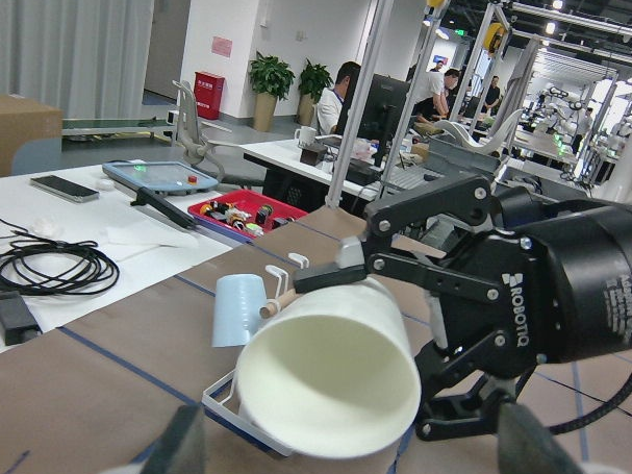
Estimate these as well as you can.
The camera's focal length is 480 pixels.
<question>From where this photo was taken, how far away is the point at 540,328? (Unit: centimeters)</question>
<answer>25.3</answer>
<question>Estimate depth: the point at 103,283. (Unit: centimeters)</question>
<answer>91.9</answer>
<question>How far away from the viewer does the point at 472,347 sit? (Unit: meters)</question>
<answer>0.262</answer>
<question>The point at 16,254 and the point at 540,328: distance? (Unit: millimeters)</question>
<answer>951</answer>
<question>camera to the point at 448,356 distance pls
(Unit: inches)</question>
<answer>10.6</answer>
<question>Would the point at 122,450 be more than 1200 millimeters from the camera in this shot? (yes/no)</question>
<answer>No.</answer>
